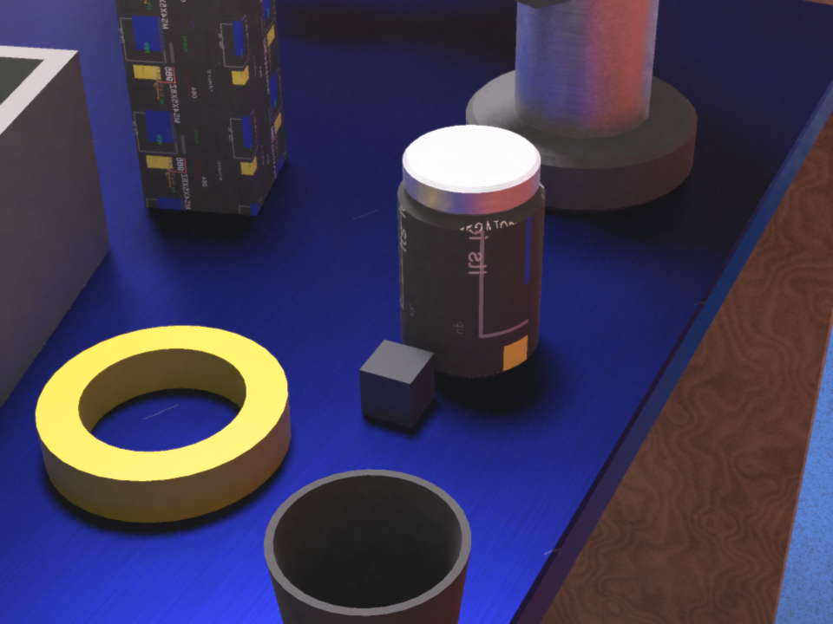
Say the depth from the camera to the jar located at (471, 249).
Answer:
625 millimetres
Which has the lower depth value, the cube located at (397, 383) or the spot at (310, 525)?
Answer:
The spot at (310, 525)
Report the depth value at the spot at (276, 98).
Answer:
826 millimetres
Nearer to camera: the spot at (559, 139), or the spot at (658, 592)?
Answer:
The spot at (559, 139)
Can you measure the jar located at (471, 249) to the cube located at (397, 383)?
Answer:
70 millimetres
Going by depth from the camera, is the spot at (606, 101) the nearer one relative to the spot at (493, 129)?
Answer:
No
